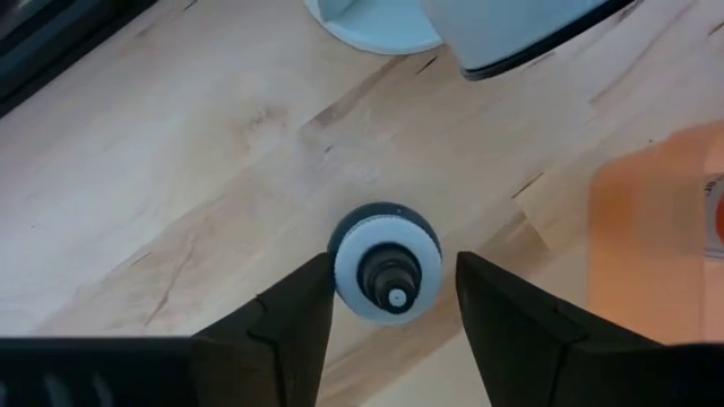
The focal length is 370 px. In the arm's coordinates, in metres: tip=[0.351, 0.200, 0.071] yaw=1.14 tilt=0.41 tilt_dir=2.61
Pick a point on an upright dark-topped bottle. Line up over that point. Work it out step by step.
Upright dark-topped bottle: pixel (387, 277)
Where the gripper would land: (398, 271)
Offset right in the picture ~ -0.004 m
Offset up in the picture ~ -0.001 m
Picture right, in the arm's axes = (cos(yaw), sin(yaw)) = (cos(1.14), sin(1.14)) = (0.418, 0.909)
Picture up, in the arm's axes = (-sin(yaw), cos(yaw)) = (-0.909, 0.418)
Move = offset right * picture right + offset up * picture up = -0.004 * (0.418, 0.909) + (-0.001) * (-0.909, 0.418) = (-0.001, -0.004) m
Goal = tip + move = (0.351, 0.200) + (-0.001, -0.004) = (0.350, 0.196) m
Distance to move = sqrt((-0.001)**2 + (-0.004)**2) = 0.004 m
Lined up already (within 0.02 m)? 0.004 < 0.02, so yes
